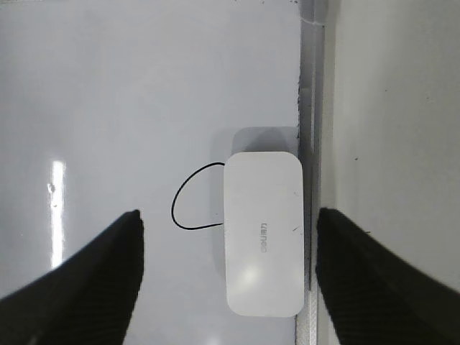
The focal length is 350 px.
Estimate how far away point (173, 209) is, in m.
0.308
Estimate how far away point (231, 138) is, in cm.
29.7
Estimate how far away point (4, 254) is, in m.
0.331
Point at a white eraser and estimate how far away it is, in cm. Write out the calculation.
Position in the image: (262, 181)
Endpoints: (264, 152), (264, 315)
Span in the image = 315 - 152 = 163 px
Real span ~ 13.2 cm
Depth = focal length * real span / span in the image = 350 * 13.2 / 163 = 28.3 cm
